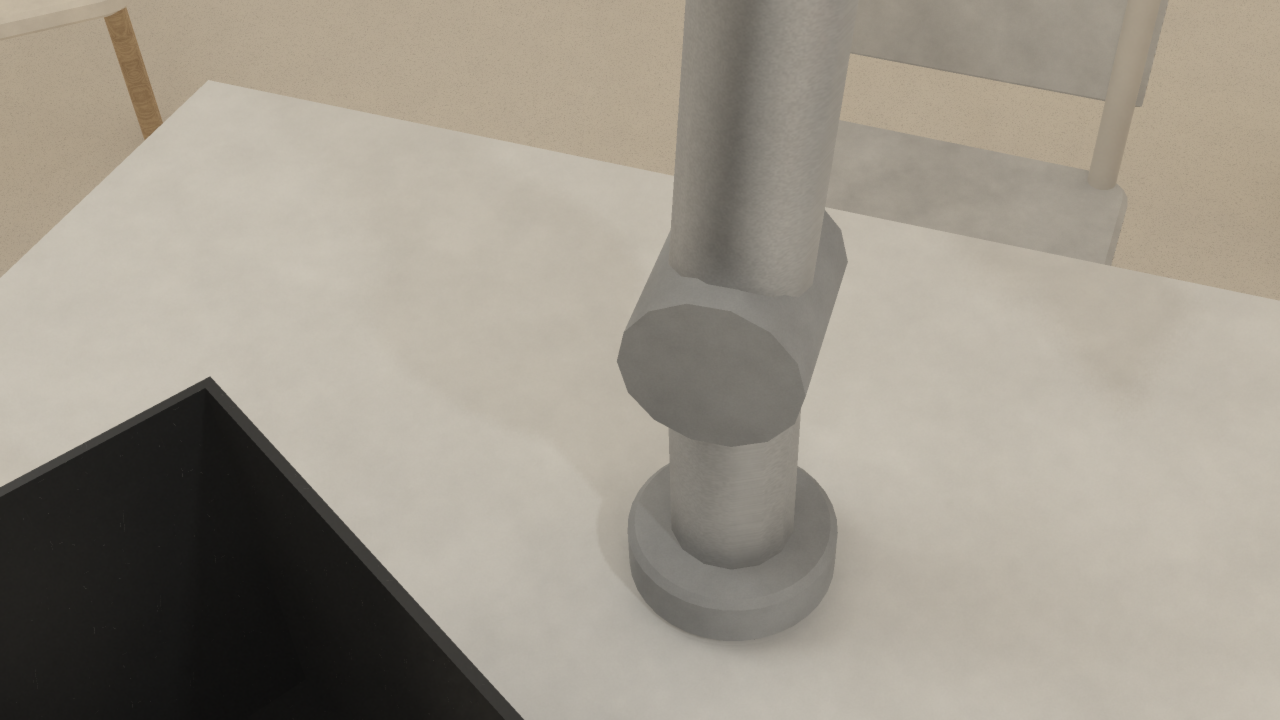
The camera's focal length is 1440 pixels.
Question: Let me know the depth of the point at (604,509).
[A] 40 cm
[B] 20 cm
[C] 84 cm
Answer: [C] 84 cm

Question: Let me know the depth of the point at (756,266).
[A] 62 cm
[B] 40 cm
[C] 95 cm
Answer: [A] 62 cm

Question: Let me know the depth of the point at (53,708).
[A] 65 cm
[B] 95 cm
Answer: [A] 65 cm

Question: Let me know the depth of the point at (373,537).
[A] 22 cm
[B] 83 cm
[C] 34 cm
[D] 53 cm
Answer: [B] 83 cm

Question: Let me know the depth of the point at (670,42).
[A] 390 cm
[B] 251 cm
Answer: [B] 251 cm

Question: Let me know the depth of the point at (272,585).
[A] 70 cm
[B] 134 cm
[C] 255 cm
Answer: [A] 70 cm

Question: Based on this photo, what's the distance between the point at (670,42) and the point at (373,537)?
[A] 83 cm
[B] 181 cm
Answer: [B] 181 cm

